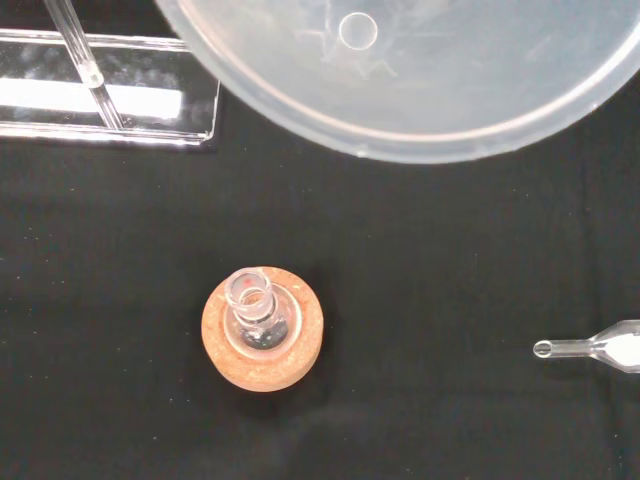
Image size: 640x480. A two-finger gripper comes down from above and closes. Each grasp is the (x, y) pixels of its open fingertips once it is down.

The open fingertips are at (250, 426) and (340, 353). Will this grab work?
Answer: No

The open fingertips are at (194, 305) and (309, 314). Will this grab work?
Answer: Yes

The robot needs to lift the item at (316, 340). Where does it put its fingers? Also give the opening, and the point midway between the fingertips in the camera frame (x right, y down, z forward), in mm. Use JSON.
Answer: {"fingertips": [[195, 333], [302, 267]], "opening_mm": 74, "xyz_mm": [-43, 35, 362]}

